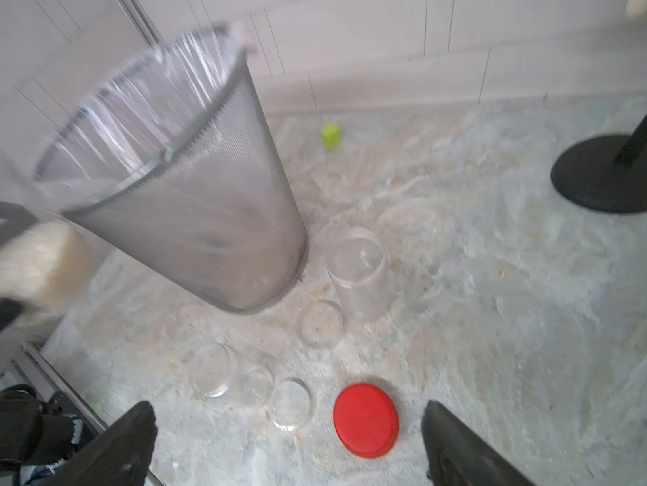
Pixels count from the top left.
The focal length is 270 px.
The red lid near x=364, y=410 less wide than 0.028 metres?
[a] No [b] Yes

a

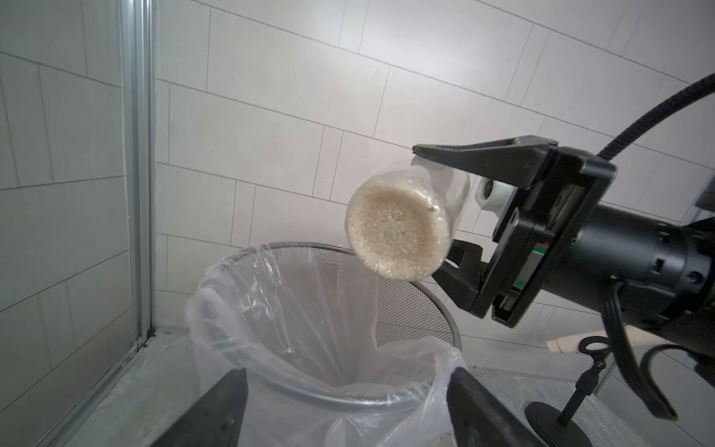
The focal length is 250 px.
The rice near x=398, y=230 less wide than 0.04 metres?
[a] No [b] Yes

a

